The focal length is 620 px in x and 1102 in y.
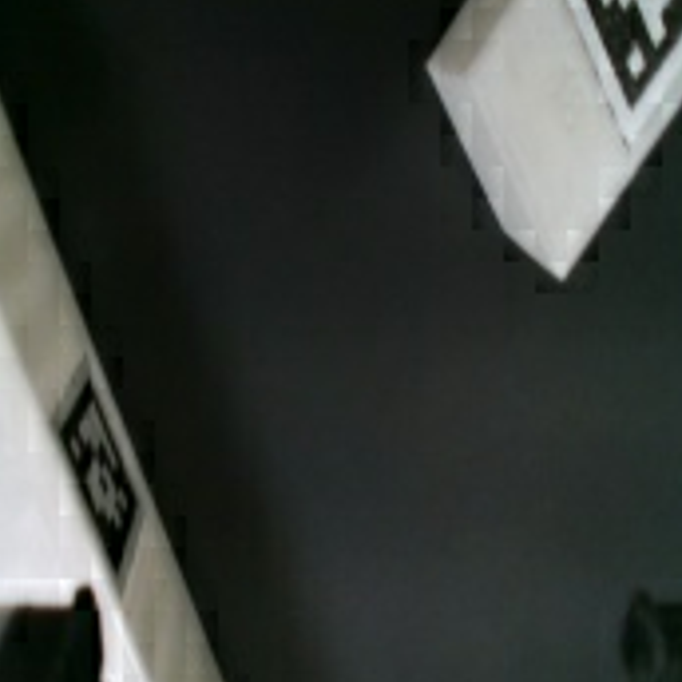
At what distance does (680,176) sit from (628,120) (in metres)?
0.045

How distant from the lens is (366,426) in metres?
0.154

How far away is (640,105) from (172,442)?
108 millimetres

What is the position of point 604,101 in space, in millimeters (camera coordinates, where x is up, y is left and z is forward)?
(25, -49, 118)

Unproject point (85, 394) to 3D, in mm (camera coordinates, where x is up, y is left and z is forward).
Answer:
(-6, 55, 134)

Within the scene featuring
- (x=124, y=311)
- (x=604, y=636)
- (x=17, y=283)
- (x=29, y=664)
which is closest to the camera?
(x=29, y=664)

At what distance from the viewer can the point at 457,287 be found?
15.2 centimetres

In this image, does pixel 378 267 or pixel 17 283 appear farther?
pixel 378 267

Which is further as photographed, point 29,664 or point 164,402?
point 164,402

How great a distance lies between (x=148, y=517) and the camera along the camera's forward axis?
0.146 m

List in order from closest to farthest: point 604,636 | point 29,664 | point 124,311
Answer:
point 29,664, point 124,311, point 604,636

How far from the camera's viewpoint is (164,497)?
0.494ft

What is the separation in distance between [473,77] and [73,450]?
8.7cm

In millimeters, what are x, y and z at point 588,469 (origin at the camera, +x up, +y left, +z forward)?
(-18, -63, 163)

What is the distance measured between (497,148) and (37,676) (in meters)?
0.089

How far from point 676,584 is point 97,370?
15.1 centimetres

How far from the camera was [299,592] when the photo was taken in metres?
0.158

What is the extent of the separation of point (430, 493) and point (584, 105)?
0.217ft

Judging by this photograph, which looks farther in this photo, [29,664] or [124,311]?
[124,311]

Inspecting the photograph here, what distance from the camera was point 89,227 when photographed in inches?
5.48

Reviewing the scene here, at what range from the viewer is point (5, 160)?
12.9 centimetres

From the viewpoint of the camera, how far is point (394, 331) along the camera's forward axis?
0.497 feet

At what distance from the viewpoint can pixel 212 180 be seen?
0.141 m
